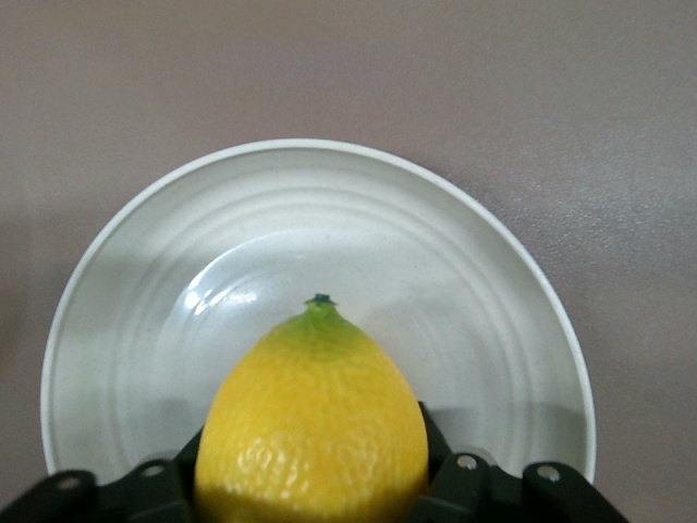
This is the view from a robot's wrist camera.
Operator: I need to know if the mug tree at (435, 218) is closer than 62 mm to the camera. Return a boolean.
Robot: no mug tree visible
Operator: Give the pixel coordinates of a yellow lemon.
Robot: (316, 420)
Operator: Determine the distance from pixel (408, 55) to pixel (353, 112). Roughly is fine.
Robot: approx. 30 mm
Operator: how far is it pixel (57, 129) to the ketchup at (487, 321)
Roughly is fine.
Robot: not in the image
